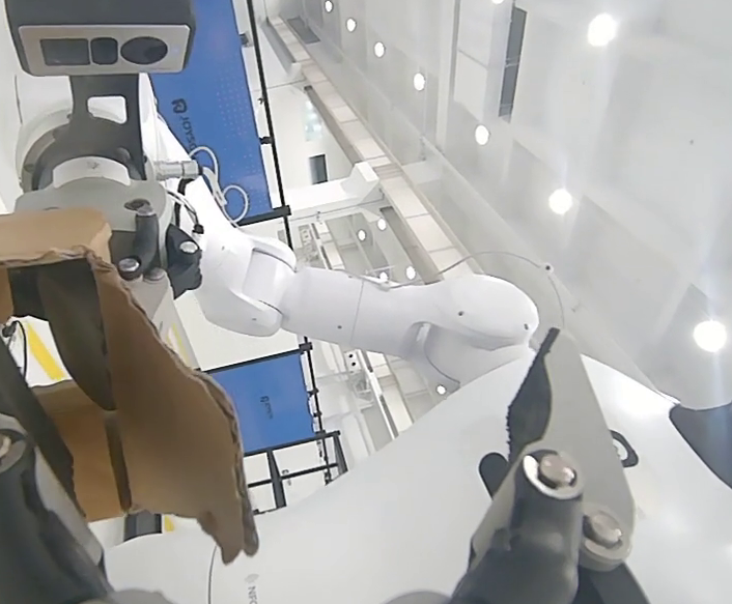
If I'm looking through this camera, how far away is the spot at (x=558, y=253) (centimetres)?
540.3 cm

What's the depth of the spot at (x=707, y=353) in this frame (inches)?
172.3 in

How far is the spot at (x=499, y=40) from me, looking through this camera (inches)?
206.2 in

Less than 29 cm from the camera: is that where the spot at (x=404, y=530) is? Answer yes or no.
no

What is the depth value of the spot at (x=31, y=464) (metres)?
0.069 m

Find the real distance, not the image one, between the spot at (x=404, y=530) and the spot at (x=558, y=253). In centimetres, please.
540.0 cm

